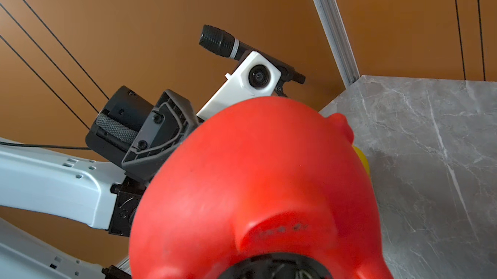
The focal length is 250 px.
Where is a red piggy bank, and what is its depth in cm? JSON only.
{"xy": [263, 184], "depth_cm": 7.8}
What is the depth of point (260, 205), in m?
0.07
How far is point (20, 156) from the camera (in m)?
0.25
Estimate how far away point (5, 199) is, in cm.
25.4
